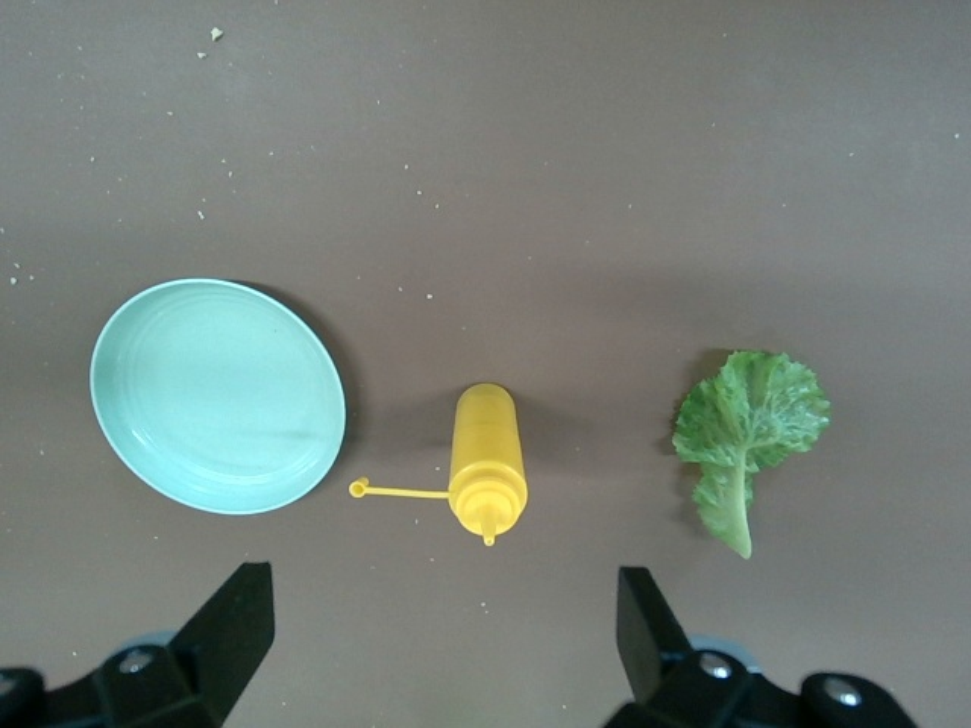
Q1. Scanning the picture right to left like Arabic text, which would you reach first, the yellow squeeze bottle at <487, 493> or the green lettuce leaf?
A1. the green lettuce leaf

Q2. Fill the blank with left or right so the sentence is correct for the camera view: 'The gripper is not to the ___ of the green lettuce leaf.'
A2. right

